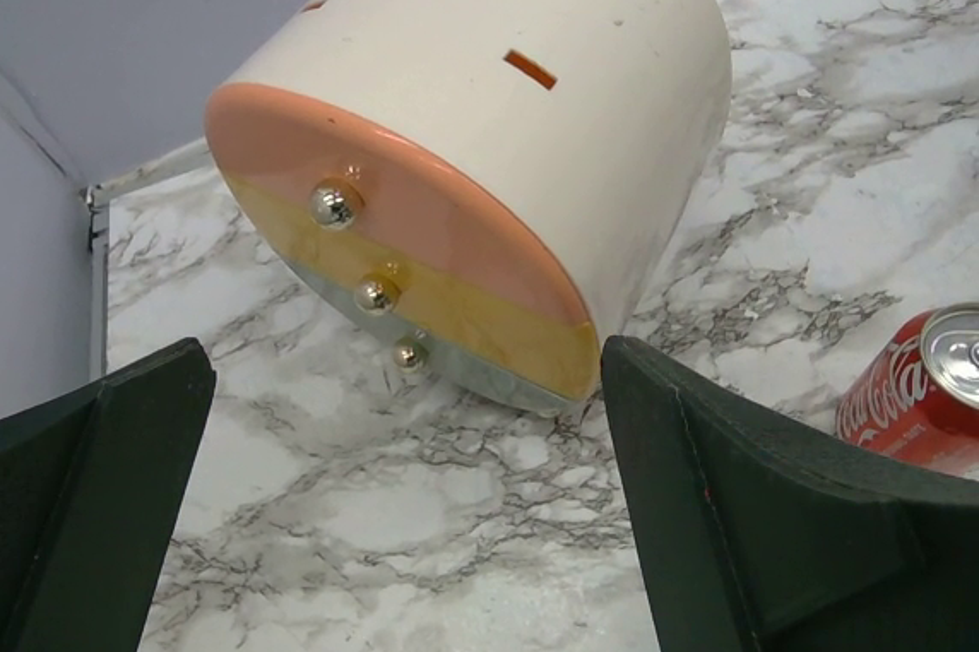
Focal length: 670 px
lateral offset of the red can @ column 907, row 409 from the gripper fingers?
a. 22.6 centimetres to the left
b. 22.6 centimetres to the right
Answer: b. 22.6 centimetres to the right
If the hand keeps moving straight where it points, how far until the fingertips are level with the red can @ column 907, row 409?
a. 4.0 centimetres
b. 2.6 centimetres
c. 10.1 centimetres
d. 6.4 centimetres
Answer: d. 6.4 centimetres
